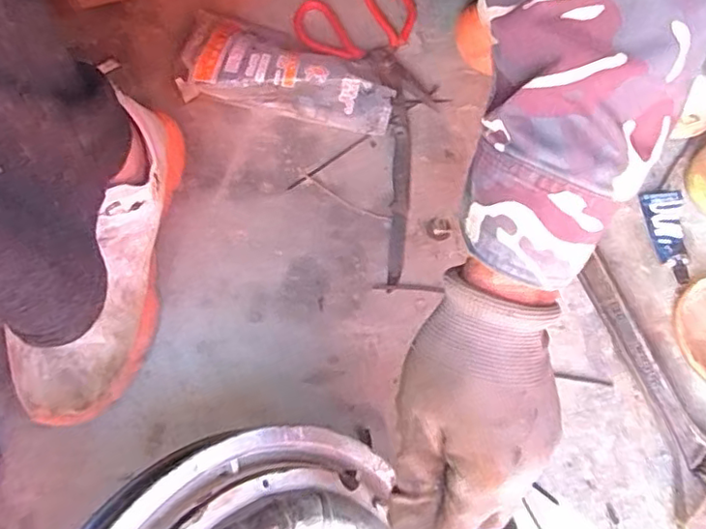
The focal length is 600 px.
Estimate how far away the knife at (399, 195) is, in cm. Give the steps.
Edge pixels: (400, 101), (396, 288)
Actual span across the line of sight ≈ 18.1 cm
Apparent span = sqrt((400 - 396)^2 + (288 - 101)^2) = 187 px
Distance = focal length * actual span / apparent span = 600 * 18.1 / 187 = 58.1 cm
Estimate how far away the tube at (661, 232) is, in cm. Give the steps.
Edge pixels: (670, 190), (677, 283)
Actual span across the line of sight ≈ 8.8 cm
Apparent span = sqrt((677 - 670)^2 + (283 - 190)^2) = 93 px
Distance = focal length * actual span / apparent span = 600 * 8.8 / 93 = 56.8 cm
